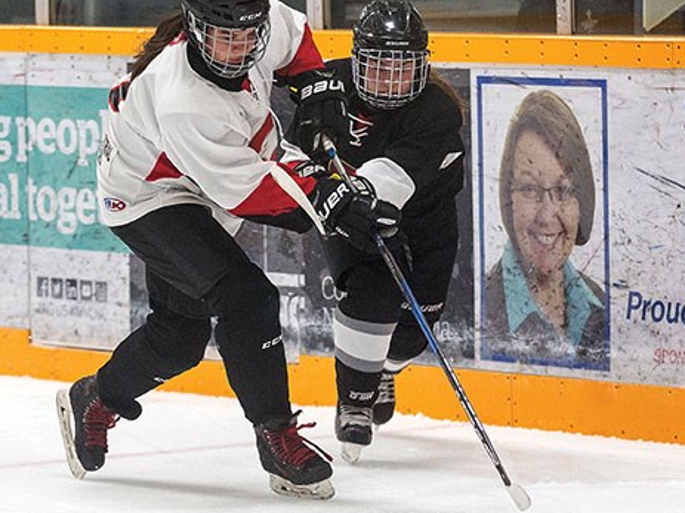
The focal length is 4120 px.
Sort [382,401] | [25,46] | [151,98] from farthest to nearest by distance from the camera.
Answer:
[25,46] > [382,401] > [151,98]

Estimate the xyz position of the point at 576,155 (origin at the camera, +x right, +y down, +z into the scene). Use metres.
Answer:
(0.59, -0.25, 10.36)

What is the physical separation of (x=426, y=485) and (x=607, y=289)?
1117 mm

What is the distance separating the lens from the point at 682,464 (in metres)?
9.71

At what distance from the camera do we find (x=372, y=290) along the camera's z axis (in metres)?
9.65

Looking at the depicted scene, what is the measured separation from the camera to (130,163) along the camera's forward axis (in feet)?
29.6

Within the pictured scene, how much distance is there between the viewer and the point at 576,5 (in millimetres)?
10665

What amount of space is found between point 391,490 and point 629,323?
1.18m

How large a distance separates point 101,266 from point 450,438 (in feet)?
6.56

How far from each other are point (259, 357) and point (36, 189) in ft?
12.0

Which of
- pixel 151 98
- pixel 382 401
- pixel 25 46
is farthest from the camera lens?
pixel 25 46

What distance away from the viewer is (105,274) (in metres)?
12.2

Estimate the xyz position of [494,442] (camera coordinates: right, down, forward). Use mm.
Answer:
(383, 469, 10366)

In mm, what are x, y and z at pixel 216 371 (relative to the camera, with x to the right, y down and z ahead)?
(-361, 331, 11809)

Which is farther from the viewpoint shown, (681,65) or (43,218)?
(43,218)

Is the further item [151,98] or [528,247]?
[528,247]

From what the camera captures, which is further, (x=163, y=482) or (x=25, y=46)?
(x=25, y=46)

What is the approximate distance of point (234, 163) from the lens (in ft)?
28.0

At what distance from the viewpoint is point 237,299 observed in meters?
8.81

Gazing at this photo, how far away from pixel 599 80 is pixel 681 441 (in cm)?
92

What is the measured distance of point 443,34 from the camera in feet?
35.6

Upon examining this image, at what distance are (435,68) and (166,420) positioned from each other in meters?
1.22

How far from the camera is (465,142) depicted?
10.7m
